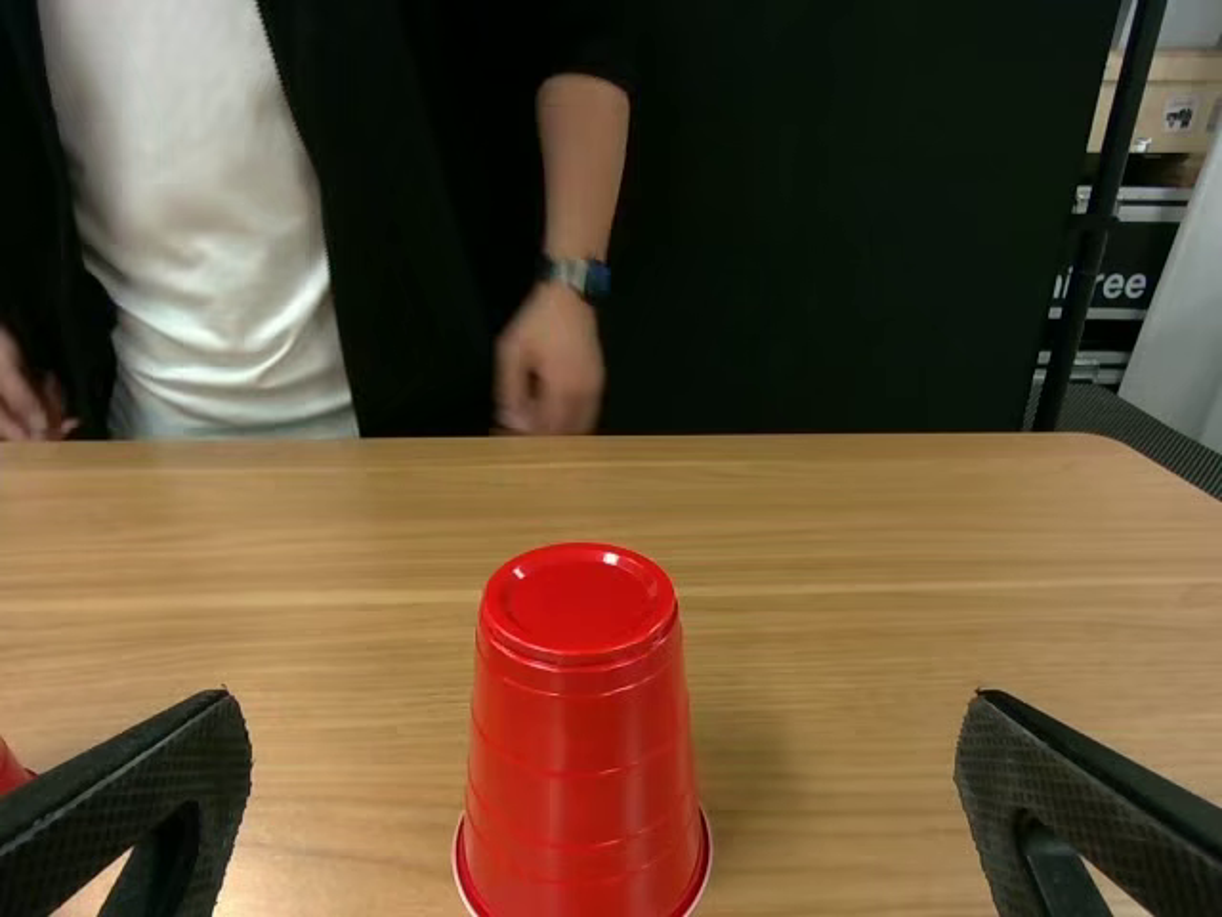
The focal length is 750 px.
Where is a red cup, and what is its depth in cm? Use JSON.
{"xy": [583, 820], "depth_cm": 22.3}
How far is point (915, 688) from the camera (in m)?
0.359
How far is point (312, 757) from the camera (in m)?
0.321
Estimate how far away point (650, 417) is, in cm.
86.1
